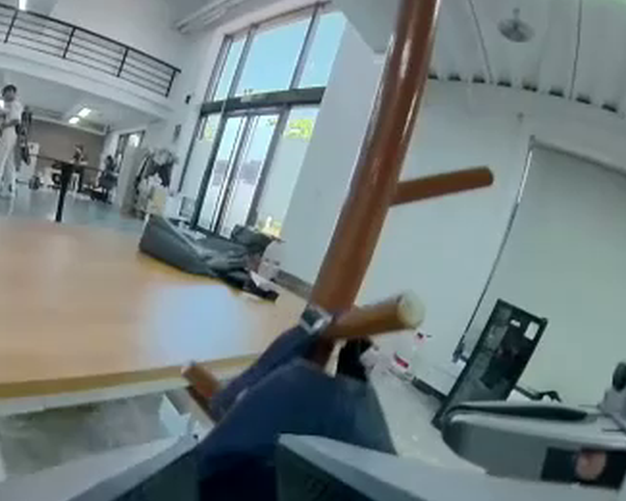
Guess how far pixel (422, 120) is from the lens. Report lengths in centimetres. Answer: About 301.3 centimetres.
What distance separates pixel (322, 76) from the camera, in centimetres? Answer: About 397.6 centimetres.
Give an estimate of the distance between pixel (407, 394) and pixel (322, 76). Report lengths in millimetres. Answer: About 4113 millimetres.
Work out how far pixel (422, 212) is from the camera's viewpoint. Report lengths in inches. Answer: About 117.2 inches.
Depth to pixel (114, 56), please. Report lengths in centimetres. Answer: About 461.1 centimetres.
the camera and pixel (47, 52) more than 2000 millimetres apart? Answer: Yes.
